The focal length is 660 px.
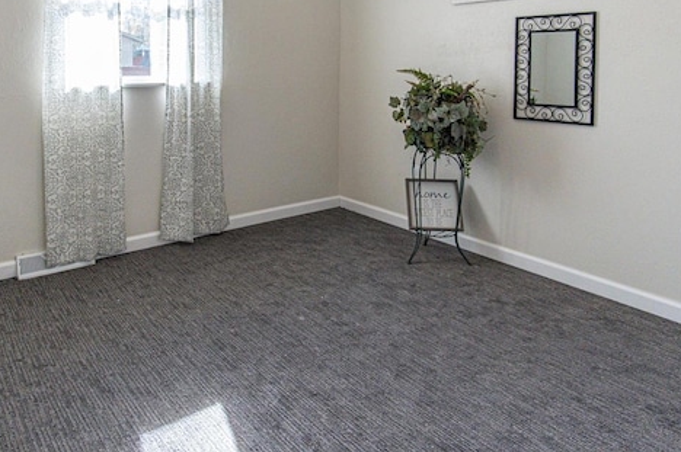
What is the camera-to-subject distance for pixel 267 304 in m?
3.37

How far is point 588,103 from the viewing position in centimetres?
351

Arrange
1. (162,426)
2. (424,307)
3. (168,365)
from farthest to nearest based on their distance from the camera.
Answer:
1. (424,307)
2. (168,365)
3. (162,426)

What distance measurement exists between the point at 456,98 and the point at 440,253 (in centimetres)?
99

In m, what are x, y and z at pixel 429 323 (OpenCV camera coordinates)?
(0.42, 0.46, 3.20)

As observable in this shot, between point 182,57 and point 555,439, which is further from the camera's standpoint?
point 182,57

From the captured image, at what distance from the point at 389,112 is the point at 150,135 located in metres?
1.72

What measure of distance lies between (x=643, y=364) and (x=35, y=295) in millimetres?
2924

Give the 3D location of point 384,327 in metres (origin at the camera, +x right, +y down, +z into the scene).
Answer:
(0.21, 0.48, 3.14)

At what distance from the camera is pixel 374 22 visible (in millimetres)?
4812

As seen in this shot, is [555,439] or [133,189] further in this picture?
[133,189]

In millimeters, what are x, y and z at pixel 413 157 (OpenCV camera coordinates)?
(477, -448, 4349)

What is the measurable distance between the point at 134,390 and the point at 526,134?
8.45 ft

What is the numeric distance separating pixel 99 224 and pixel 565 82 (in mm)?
2783

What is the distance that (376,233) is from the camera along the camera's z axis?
4.70 metres

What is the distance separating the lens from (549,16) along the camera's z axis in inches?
143

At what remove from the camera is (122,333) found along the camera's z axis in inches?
117

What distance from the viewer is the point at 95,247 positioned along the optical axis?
3.87 m

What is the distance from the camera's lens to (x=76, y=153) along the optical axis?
146 inches

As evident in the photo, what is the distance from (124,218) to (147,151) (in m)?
0.45

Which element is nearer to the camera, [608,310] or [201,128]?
[608,310]

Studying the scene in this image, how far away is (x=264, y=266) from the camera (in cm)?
394

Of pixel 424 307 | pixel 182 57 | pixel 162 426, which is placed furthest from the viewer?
pixel 182 57
